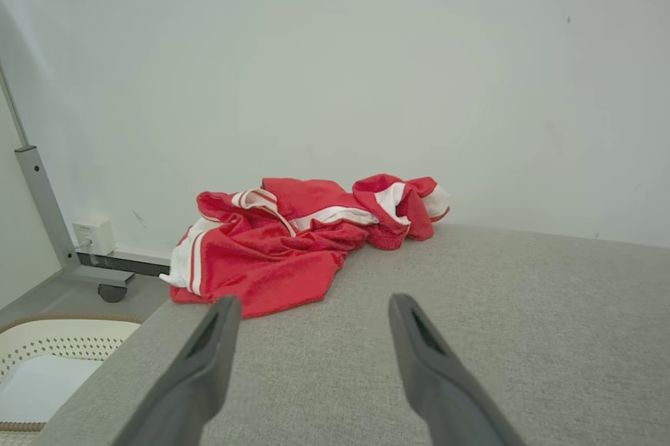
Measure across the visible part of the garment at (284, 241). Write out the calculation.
Physical size ≈ 29.9 cm
Edge pixels: (170, 267), (448, 206)
Size in the image = √((448 - 170)² + (267 - 206)²) = 285 px
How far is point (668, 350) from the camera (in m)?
0.238
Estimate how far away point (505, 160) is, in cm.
63.0
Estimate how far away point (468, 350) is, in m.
0.252
